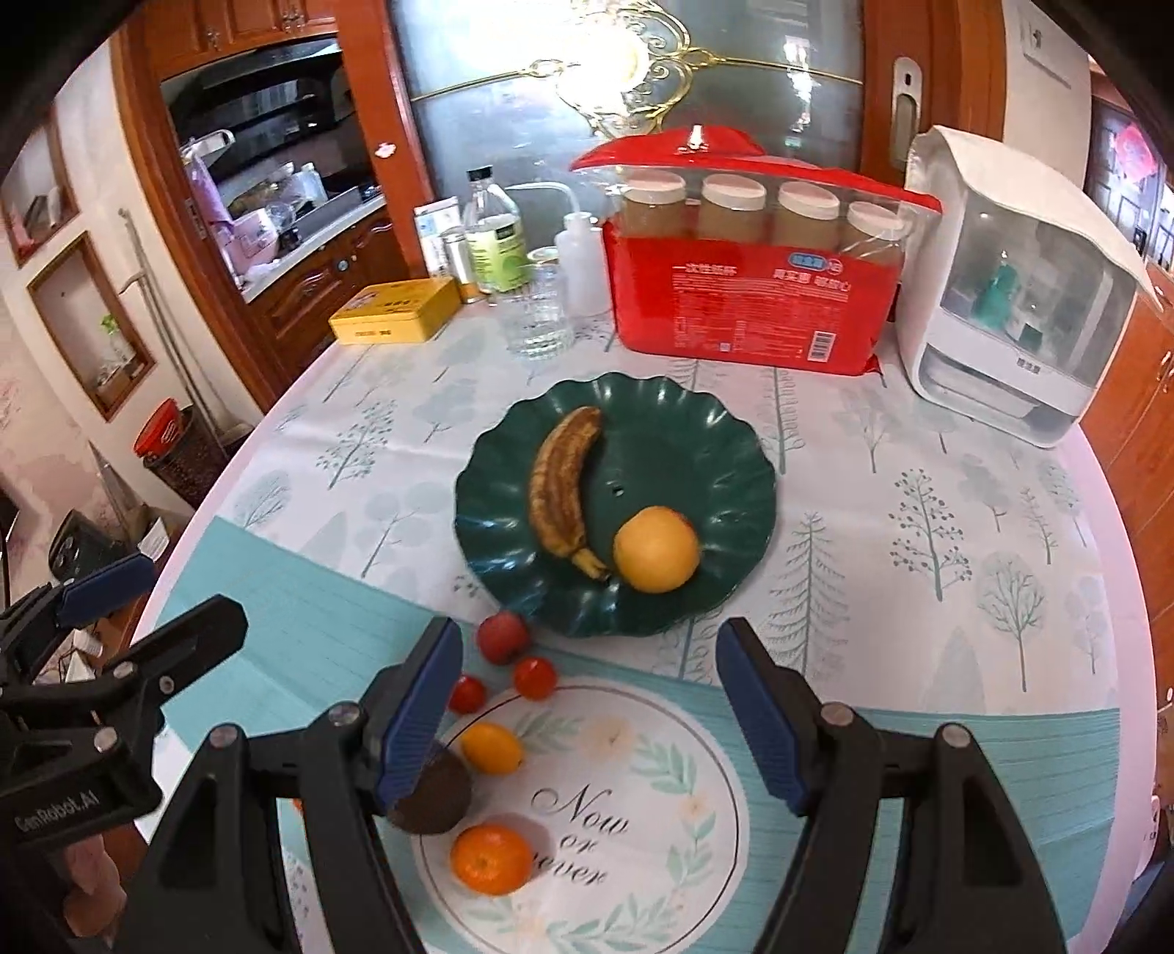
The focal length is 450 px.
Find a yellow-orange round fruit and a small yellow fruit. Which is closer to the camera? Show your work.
Yellow-orange round fruit: pixel (656, 549), depth ~ 26.5 cm
Small yellow fruit: pixel (491, 748), depth ~ 22.4 cm
Compare the depths: 22.4 < 26.5
Closer: small yellow fruit
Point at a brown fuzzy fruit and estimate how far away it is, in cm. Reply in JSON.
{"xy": [434, 795], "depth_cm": 18.9}
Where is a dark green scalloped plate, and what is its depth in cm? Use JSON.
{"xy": [660, 410], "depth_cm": 38.3}
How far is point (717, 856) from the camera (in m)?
0.191
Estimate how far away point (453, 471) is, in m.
0.388
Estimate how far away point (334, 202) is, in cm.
115.8
